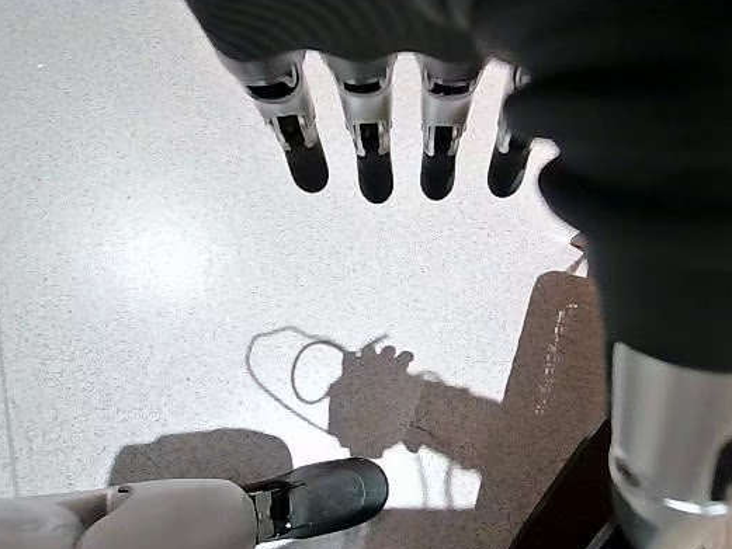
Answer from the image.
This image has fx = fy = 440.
Q1. Now determine: pixel [381, 80] or pixel [48, 230], which is farther from the camera?
A1. Pixel [48, 230].

Q2. how far is it pixel [425, 541] to pixel [528, 465]
A2. Roughly 0.143 meters.

Q3. closest to cam between pixel [425, 541] and pixel [638, 382]?
A3. Pixel [638, 382].

Q4. Tell me which of pixel [394, 23] and pixel [528, 465] is more distant from the lens.
A4. Pixel [528, 465].

Q5. For this image, determine the depth of pixel [517, 361].
A5. Roughly 0.520 meters.

Q6. Give an estimate of the distance between pixel [394, 23] and pixel [638, 382].
A6. Roughly 0.072 meters.

Q7. How far apart, point to point, are pixel [381, 80] and pixel [48, 230]?
A7. Roughly 0.545 meters.

